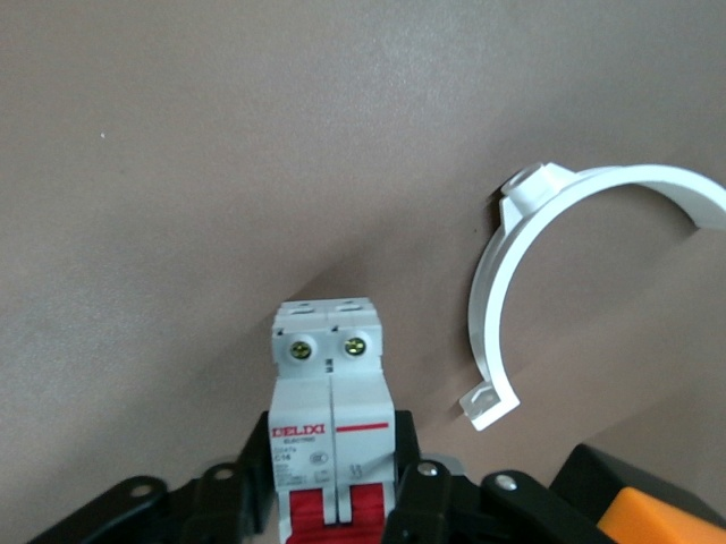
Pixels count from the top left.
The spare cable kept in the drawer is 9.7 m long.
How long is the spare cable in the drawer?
The spare cable is 9.7 m long.
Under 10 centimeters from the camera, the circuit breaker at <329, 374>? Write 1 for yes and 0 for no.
0
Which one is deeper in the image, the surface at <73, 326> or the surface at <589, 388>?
surface at <589, 388>
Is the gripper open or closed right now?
Partly open, around an object
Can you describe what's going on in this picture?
A white and red circuit breaker sits between the black fingers of a gripper at the bottom of the view. A curved white part lies to the right on a plain brownish-grey surface, and part of something orange and black shows in the lower right corner.
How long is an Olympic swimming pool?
50 metres
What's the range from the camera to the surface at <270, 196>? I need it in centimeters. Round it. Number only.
17
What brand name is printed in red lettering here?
DELIXI
